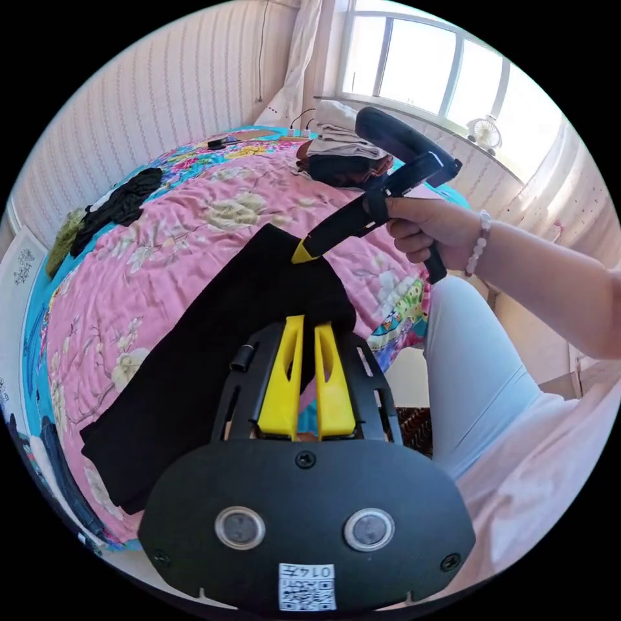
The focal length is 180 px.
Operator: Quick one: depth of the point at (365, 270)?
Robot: 0.375 m.
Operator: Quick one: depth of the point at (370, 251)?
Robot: 0.402 m.
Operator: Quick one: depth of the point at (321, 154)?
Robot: 0.503 m.
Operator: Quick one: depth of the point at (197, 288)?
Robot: 0.335 m.
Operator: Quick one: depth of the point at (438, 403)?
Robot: 0.313 m.
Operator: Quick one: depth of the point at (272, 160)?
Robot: 0.650 m.
